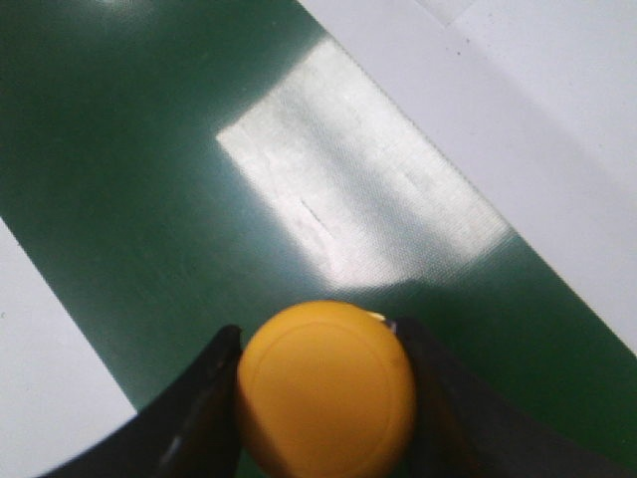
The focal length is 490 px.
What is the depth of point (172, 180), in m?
0.194
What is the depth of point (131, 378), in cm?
18.3
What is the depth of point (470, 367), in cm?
16.9
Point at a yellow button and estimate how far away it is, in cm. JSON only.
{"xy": [325, 392], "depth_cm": 8.4}
